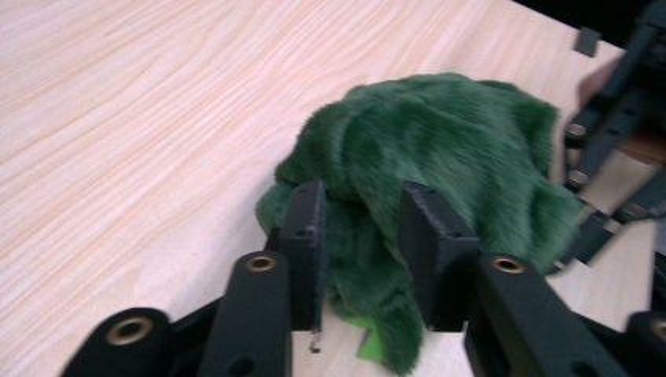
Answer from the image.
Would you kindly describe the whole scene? A crumpled, fuzzy dark green cloth lies on a pale wood-grain table, with a bit of bright green showing beneath it. The black jaws of a gripper reach in from the bottom of the view. Another dark mechanical gripper or arm is at the right, by the edge of the cloth.
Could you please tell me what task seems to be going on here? Handling a soft cloth
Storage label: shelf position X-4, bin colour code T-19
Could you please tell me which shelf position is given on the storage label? The shelf position on the label is X-4.
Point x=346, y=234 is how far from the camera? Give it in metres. Looks like 0.159 metres.
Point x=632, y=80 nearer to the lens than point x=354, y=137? No
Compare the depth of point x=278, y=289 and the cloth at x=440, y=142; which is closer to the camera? Point x=278, y=289 is nearer.
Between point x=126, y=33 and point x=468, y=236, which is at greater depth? It would be point x=126, y=33.
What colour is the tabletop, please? The tabletop is a pale beige, light wood colour.
